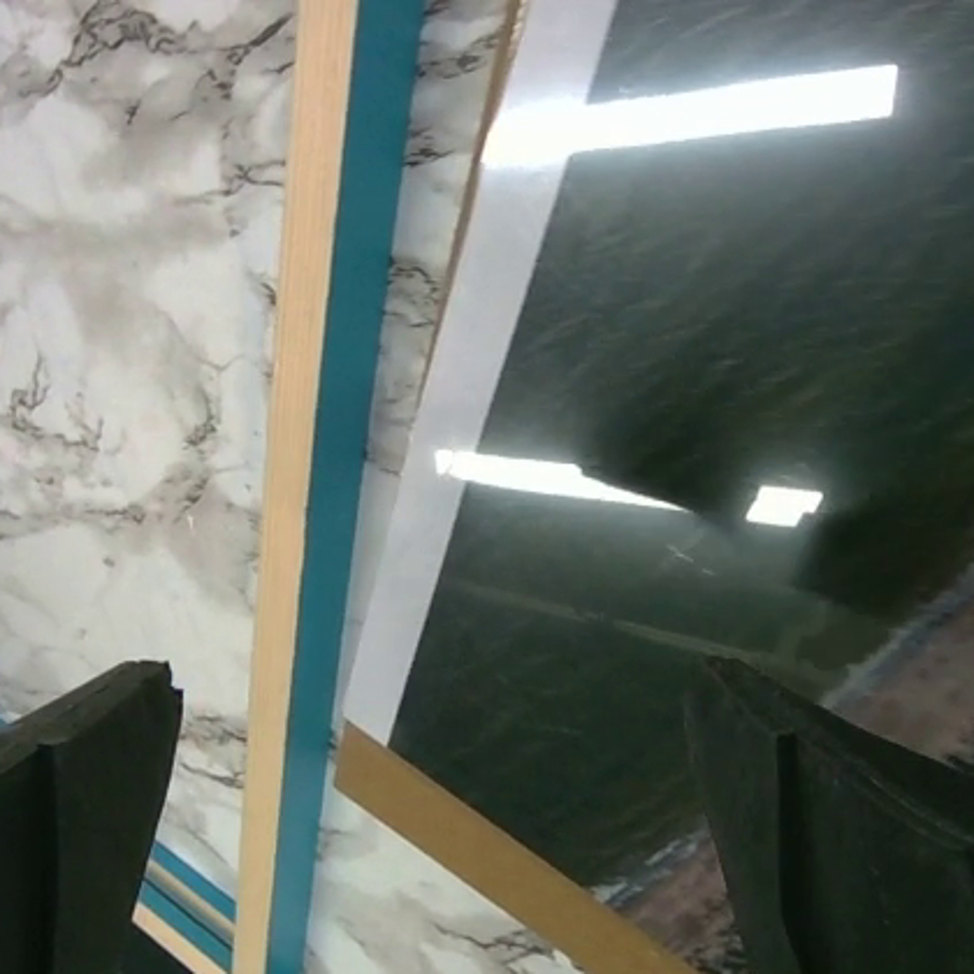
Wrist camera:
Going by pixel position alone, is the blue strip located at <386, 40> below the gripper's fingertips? No.
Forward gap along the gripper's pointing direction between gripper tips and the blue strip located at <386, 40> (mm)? 109 mm.
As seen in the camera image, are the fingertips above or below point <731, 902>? Above.
